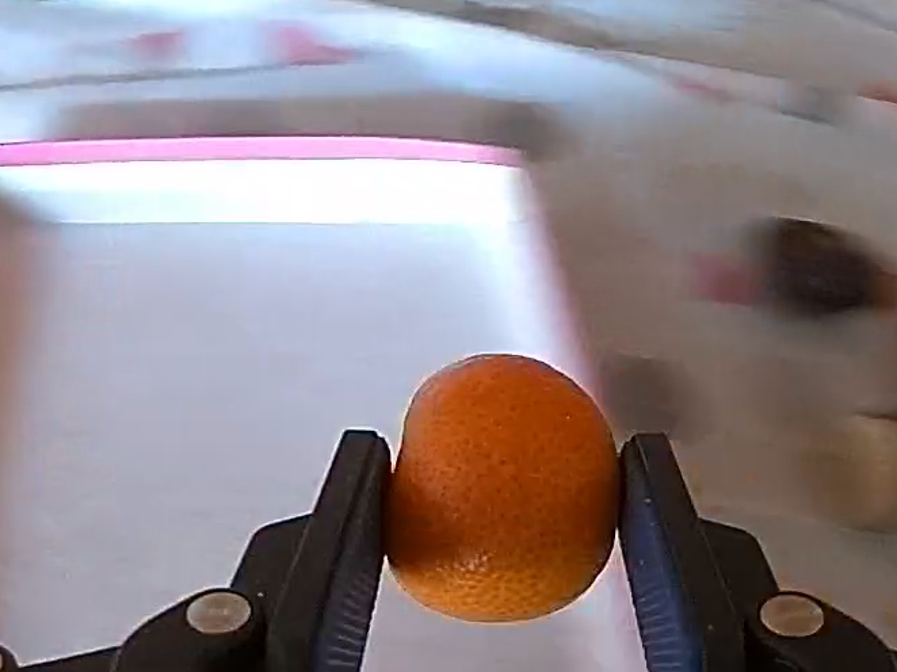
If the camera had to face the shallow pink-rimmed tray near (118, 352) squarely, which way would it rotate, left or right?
left
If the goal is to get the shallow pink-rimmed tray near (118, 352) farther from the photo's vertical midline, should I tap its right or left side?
right
